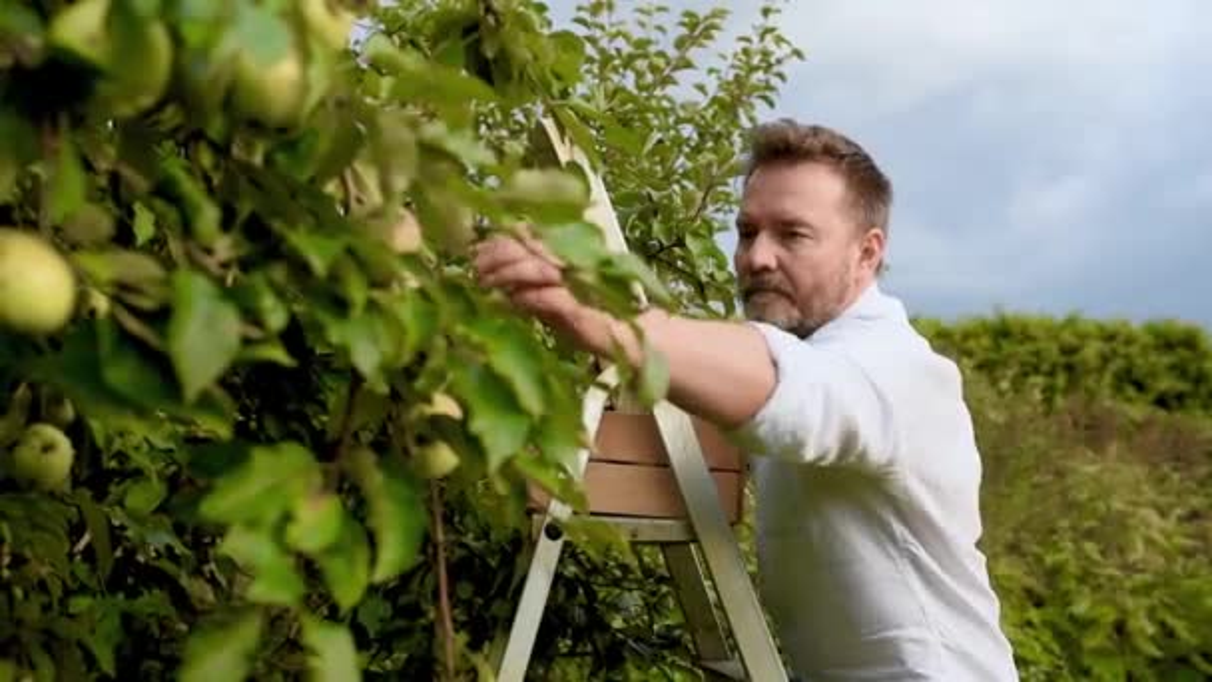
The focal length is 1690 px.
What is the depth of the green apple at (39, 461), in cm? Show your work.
Edge pixels: (43, 422), (43, 490)
Real size: about 5.7 cm
Apparent size = 490 - 422 = 68 px
Distance = focal length * real size / apparent size = 1690 * 5.7 / 68 = 141.7 cm
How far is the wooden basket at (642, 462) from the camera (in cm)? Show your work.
Edge pixels: (587, 464), (745, 480)
Real size: about 20.4 cm
Apparent size = sqrt((745 - 587)^2 + (480 - 464)^2) = 159 px
Distance = focal length * real size / apparent size = 1690 * 20.4 / 159 = 216.8 cm
